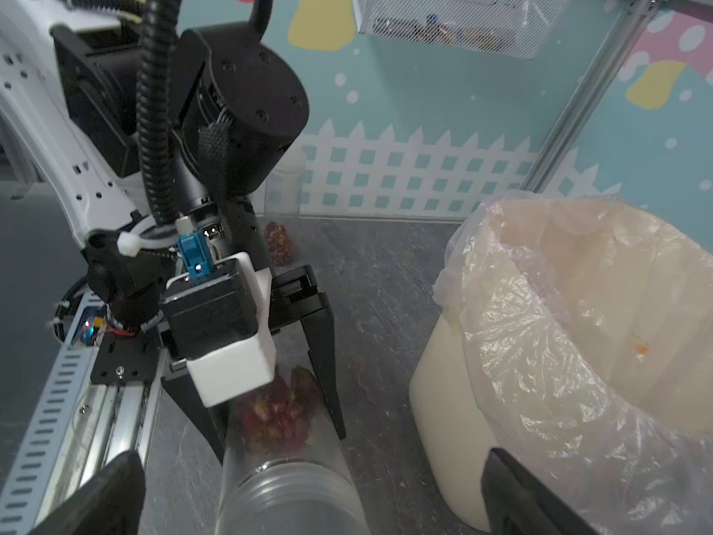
Input: The jar at pixel (293, 509) is less than 6.1 cm from camera, true? Reply YES or NO.
Output: NO
Input: Which sits in front relative to the camera, the spot at (112, 330) or the spot at (455, 399)? Answer in a sentence.
Output: The spot at (112, 330) and the spot at (455, 399) differ in depth, and the closer of them is the spot at (455, 399).
Input: need distance the cream bin at pixel (450, 407) to the jar at pixel (293, 509)
Report lengths in centimeters. Answer in a sentence.
Output: The segment joining the cream bin at pixel (450, 407) and the jar at pixel (293, 509) has a length of 26.7 cm.
Input: Which is at less depth: the spot at (43, 241) or the spot at (545, 254)? Answer in a sentence.
Output: Between the spot at (43, 241) and the spot at (545, 254), the one closer to the camera is the spot at (545, 254).
Input: what is distance of the cream bin at pixel (450, 407) to the camera
Report lengths in centimeters. Answer in a sentence.
Output: The estimated depth of the cream bin at pixel (450, 407) from the camera is 37.1 cm.
Input: For this photo, is the spot at (636, 74) or the moldy dried flower tea at pixel (281, 407) closer to the camera? Answer in a sentence.
Output: Of the spot at (636, 74) and the moldy dried flower tea at pixel (281, 407), the camera is closer to the moldy dried flower tea at pixel (281, 407).
Input: How far away does the spot at (441, 342) sit from the point where this was shot, in centimeters? Answer in a sentence.
Output: The distance between the camera and the spot at (441, 342) comes out to 38.3 cm.
